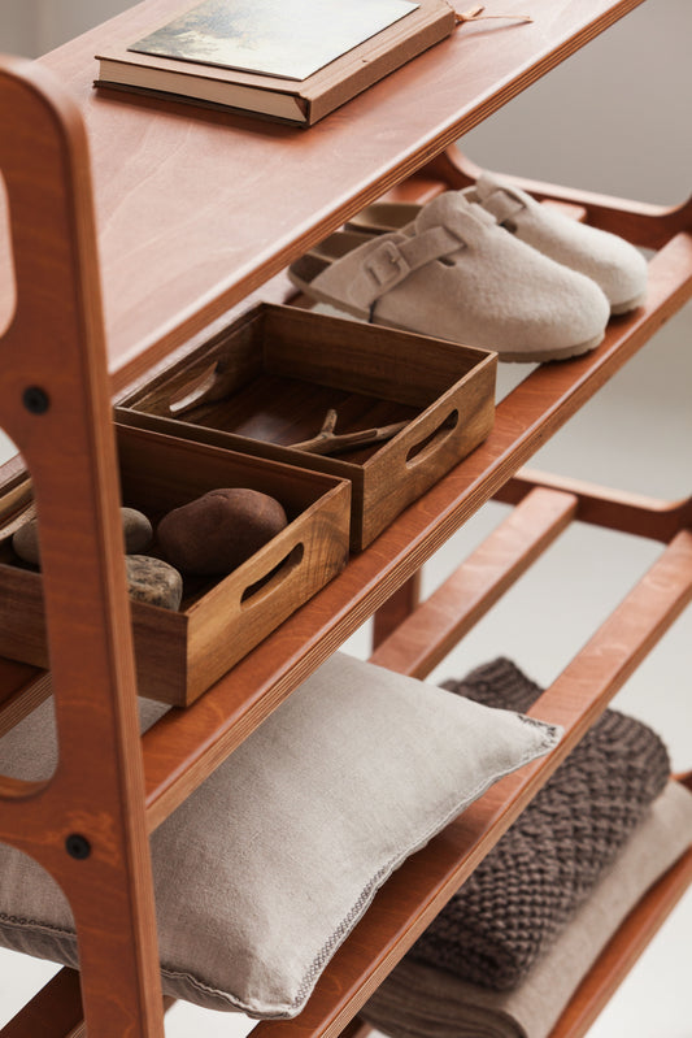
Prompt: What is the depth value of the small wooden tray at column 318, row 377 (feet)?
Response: 5.9

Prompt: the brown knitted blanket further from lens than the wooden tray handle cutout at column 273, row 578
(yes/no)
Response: yes

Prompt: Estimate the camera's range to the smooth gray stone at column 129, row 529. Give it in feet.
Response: 5.0

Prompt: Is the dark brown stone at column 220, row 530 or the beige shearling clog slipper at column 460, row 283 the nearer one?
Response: dark brown stone

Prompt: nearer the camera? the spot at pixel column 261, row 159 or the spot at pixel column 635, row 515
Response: spot at pixel column 261, row 159

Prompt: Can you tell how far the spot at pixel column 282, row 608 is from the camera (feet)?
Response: 4.8

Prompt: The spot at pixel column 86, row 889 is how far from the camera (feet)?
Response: 4.5

